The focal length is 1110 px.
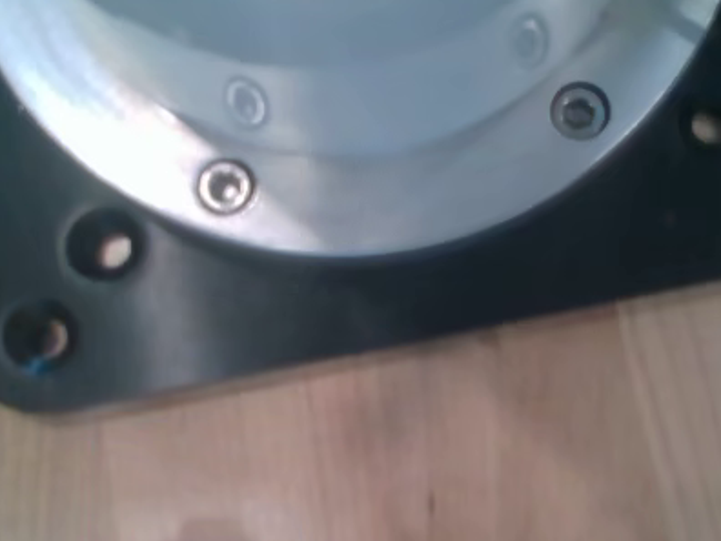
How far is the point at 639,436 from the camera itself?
6.66 inches

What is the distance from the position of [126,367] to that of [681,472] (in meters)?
0.088

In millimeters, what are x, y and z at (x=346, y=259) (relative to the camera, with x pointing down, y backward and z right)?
(-2, -161, -2)

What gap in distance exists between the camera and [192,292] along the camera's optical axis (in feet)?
0.579

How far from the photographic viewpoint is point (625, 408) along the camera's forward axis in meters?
0.170

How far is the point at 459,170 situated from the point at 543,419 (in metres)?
0.046

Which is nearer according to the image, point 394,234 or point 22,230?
point 394,234

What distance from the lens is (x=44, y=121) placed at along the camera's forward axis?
0.555ft

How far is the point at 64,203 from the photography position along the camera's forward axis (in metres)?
0.181

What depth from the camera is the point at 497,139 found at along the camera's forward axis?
0.461 ft

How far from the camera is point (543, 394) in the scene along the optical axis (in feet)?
0.564

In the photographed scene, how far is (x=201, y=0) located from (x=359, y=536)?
0.099 m

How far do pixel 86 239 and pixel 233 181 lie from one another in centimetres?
3.3

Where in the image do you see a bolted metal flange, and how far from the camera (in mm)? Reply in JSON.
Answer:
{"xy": [326, 90], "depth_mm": 115}

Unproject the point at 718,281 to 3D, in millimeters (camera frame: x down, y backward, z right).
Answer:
(2, -171, 56)

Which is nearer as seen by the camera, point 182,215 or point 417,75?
point 417,75

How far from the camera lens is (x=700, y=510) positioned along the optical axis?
16.6 cm

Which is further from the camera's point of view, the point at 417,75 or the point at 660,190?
the point at 660,190

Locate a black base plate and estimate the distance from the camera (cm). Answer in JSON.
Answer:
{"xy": [381, 277], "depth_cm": 16.2}
